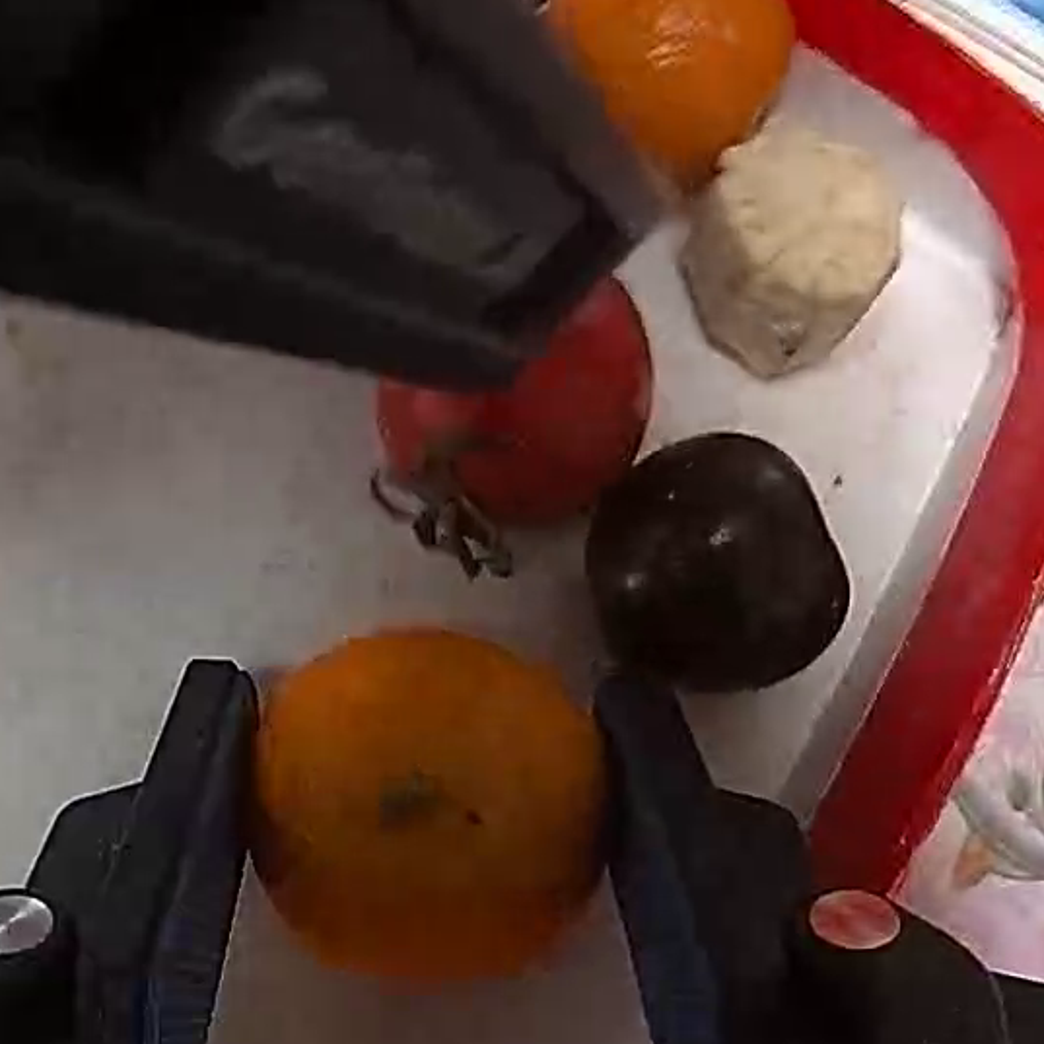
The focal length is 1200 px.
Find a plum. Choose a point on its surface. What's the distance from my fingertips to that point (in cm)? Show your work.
Where the fingertips would meet: pixel (420, 719), depth ≈ 12.9 cm
Plum: pixel (716, 558), depth ≈ 11.9 cm
Forward = object depth - fingertip depth = 11.9 - 12.9 = -1.0 cm
Right of the fingertips ≈ 3.0 cm
Down from the fingertips ≈ -1.9 cm
Total distance = sqrt(forward^2 + right^2 + down^2) = sqrt((-1.0)^2 + 3.0^2 + (-1.9)^2) = 3.7 cm
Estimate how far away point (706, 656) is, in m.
0.118
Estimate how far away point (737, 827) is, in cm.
8.9
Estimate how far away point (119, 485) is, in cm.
13.8
